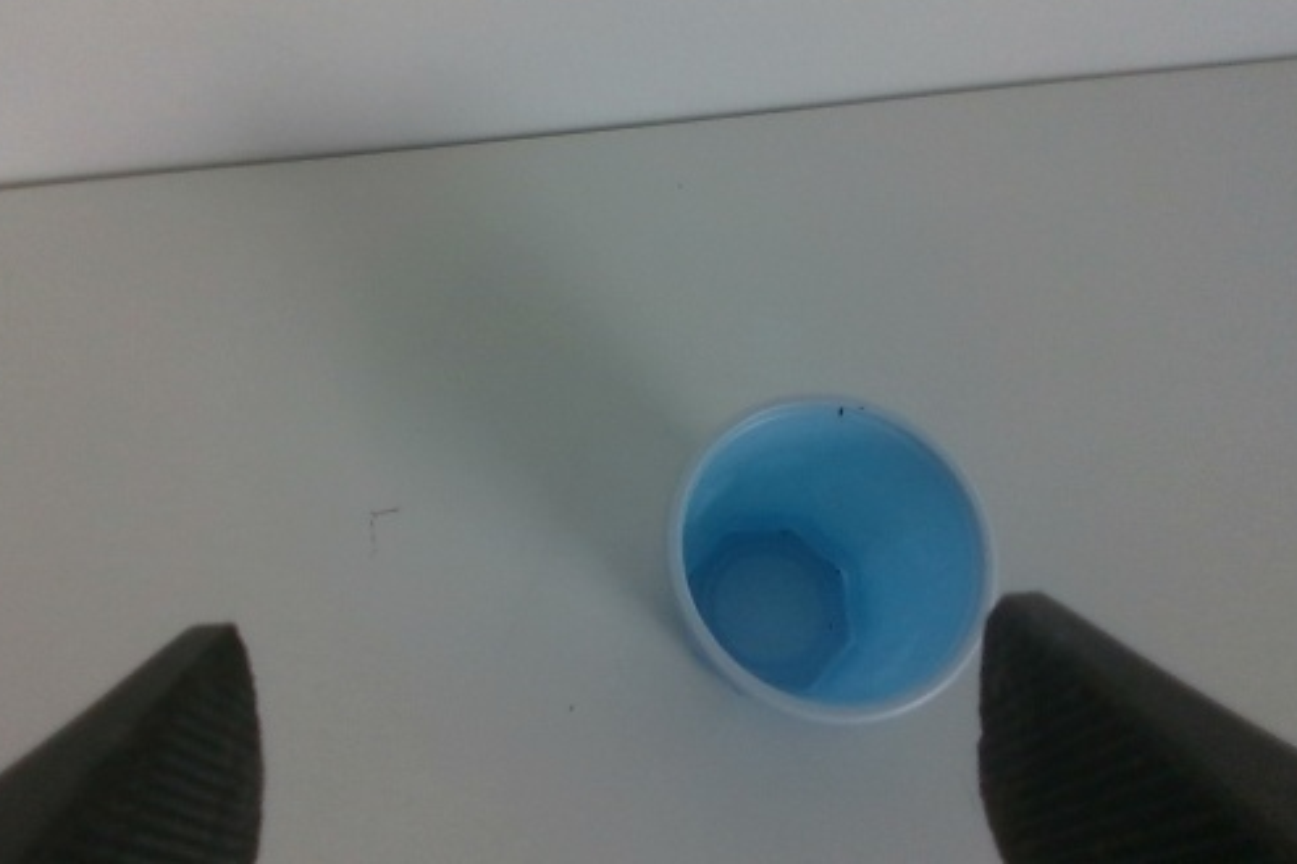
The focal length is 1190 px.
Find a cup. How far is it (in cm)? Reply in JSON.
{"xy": [828, 544], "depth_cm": 33.1}
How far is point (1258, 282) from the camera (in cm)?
38.9
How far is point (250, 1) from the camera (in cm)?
32.1
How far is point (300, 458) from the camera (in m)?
0.347
